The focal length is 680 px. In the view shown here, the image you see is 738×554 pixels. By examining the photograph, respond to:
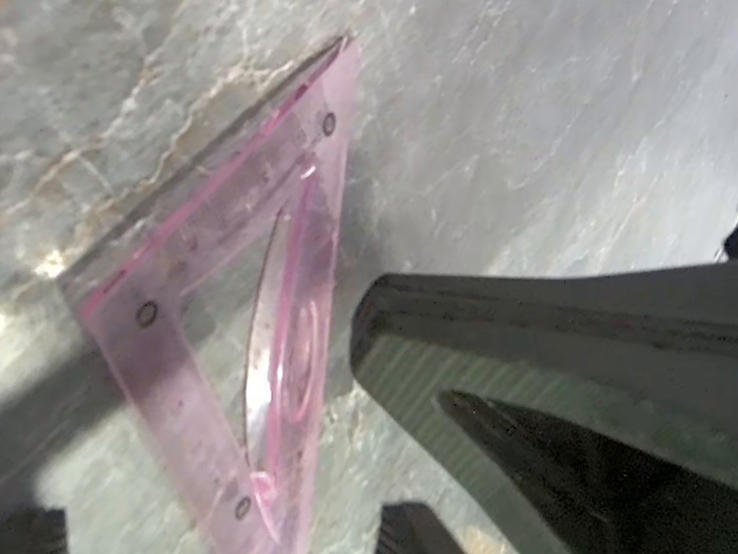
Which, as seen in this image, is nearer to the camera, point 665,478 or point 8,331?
point 8,331

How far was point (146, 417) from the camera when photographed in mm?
106

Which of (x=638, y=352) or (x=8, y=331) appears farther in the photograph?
(x=638, y=352)

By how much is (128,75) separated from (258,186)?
0.03m

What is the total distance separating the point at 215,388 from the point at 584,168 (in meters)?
0.17

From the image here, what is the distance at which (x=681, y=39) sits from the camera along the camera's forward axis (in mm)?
311

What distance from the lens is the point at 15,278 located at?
0.257ft

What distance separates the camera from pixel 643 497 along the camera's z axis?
0.14m

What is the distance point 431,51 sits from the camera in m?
0.15

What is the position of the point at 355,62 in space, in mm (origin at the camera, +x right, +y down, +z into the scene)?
(-3, -37, 125)

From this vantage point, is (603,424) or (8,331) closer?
(8,331)

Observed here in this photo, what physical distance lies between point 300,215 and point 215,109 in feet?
0.10

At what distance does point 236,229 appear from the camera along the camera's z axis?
4.36 inches

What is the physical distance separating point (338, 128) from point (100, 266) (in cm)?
5.5

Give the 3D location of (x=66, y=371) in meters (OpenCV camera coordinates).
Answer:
(-0.042, 0.012, 0.090)

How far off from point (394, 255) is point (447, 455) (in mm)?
47

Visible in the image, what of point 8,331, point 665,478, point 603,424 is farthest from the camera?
point 665,478

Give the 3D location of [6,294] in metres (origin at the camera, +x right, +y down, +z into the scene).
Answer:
(-0.045, 0.003, 0.078)

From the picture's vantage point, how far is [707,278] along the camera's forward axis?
4.94 inches

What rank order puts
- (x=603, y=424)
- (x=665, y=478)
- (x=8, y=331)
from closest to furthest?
(x=8, y=331) < (x=603, y=424) < (x=665, y=478)

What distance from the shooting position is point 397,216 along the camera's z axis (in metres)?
0.15

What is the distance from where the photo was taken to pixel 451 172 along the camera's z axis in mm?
171

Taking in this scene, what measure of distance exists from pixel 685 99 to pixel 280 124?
0.29m
